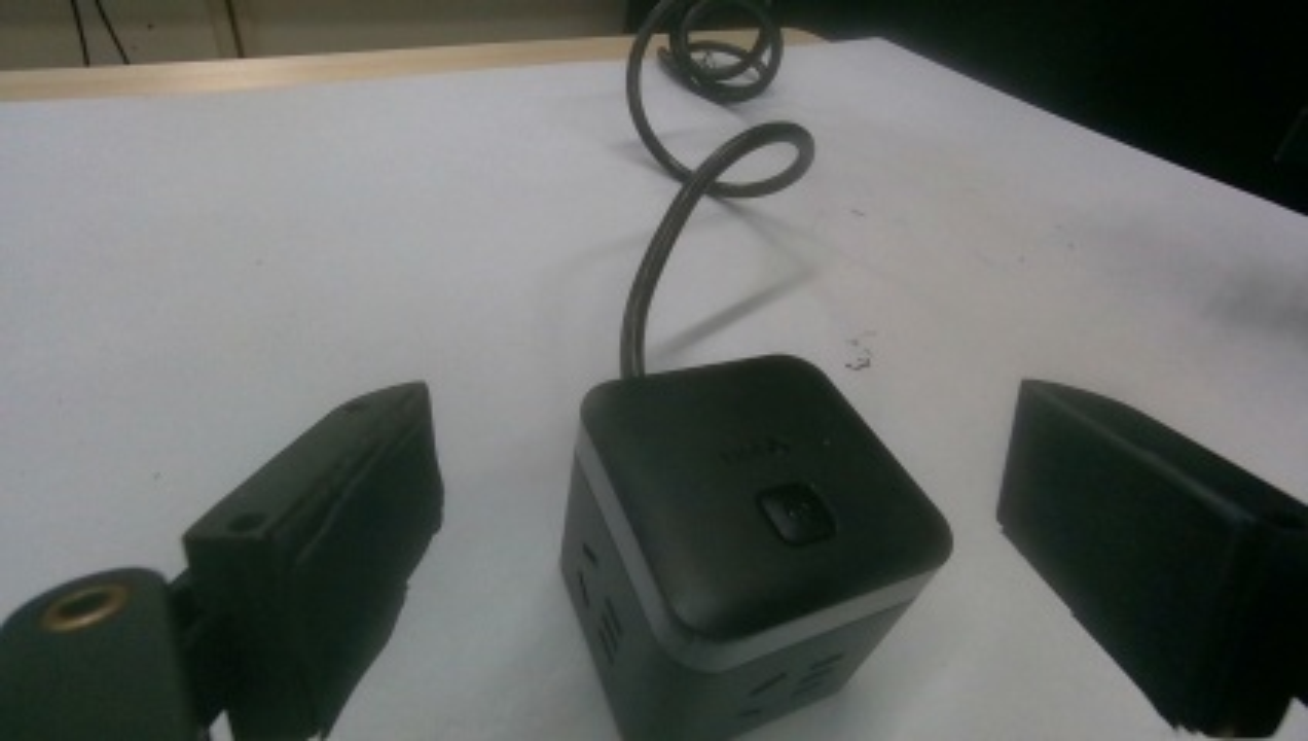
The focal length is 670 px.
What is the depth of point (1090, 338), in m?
0.294
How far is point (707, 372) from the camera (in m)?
0.143
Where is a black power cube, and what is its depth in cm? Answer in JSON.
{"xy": [757, 532], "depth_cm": 11.5}
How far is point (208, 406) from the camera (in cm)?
18.7
